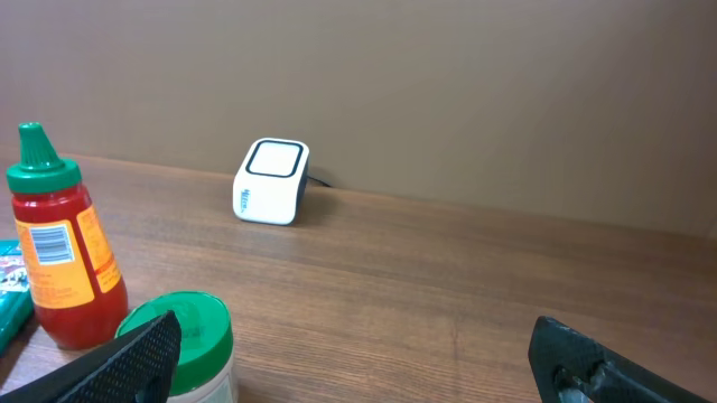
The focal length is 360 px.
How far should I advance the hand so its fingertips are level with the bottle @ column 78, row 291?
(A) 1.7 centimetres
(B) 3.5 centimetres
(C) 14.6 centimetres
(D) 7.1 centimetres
C
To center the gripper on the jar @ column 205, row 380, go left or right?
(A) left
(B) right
A
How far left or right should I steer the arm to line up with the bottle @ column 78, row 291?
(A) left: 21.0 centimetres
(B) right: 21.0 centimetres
A
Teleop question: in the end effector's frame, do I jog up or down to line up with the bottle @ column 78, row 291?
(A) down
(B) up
A
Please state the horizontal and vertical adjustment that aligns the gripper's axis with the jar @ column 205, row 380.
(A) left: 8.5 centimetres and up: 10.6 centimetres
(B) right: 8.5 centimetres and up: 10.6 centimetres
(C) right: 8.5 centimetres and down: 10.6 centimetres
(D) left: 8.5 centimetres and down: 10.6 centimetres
D
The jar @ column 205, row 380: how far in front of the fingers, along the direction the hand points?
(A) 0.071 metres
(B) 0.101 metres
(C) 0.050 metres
A
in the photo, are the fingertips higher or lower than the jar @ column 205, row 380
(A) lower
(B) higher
B
